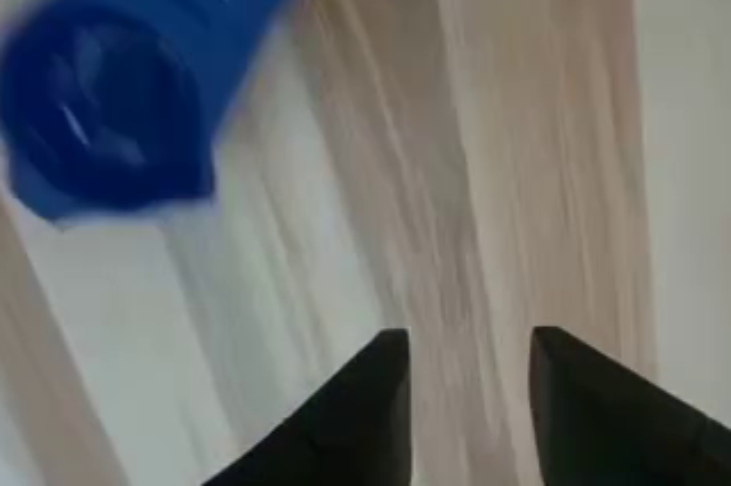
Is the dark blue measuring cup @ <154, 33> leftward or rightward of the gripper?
My answer: left.

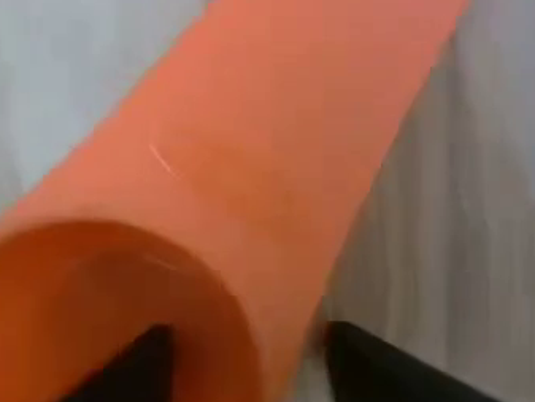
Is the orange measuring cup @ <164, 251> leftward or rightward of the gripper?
My answer: left.

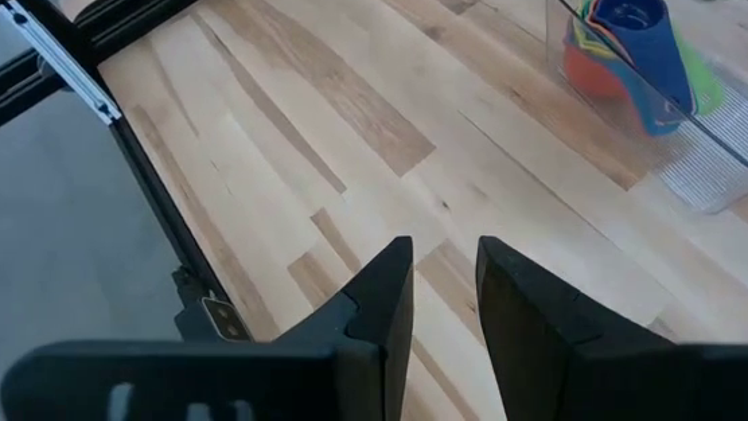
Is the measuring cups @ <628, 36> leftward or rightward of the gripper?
My answer: right.

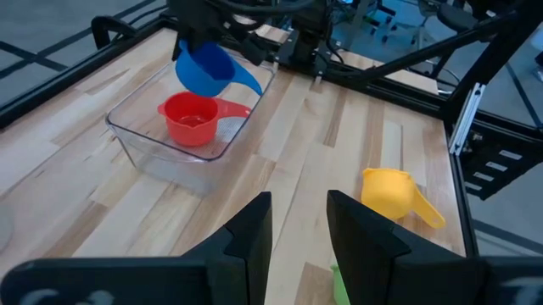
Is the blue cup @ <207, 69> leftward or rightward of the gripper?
My answer: left.

